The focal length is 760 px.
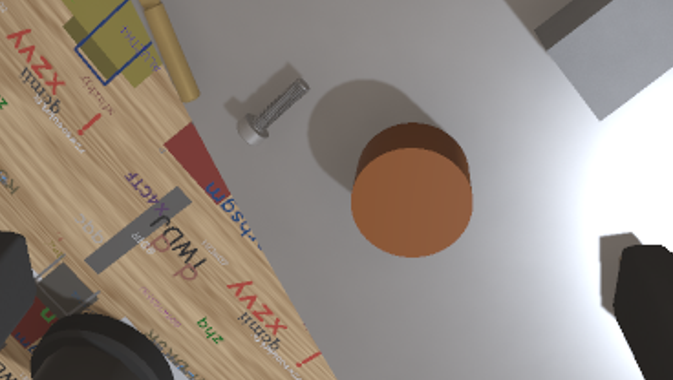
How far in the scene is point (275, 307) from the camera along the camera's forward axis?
0.420 meters

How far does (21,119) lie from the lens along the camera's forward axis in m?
0.389

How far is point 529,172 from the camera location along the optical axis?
36.9 centimetres

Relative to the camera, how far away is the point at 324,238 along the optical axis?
0.397 meters

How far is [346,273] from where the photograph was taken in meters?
0.404

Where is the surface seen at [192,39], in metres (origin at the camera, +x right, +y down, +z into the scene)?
(-0.070, -0.072, 0.359)

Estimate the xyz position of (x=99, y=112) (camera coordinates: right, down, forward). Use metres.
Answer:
(-0.123, -0.038, 0.382)

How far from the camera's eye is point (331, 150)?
37.5 cm

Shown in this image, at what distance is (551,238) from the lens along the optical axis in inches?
15.08

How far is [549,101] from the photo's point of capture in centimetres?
35.2

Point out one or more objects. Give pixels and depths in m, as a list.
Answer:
- cylinder (412, 190): 0.343 m
- block (628, 30): 0.295 m
- bolt (266, 117): 0.360 m
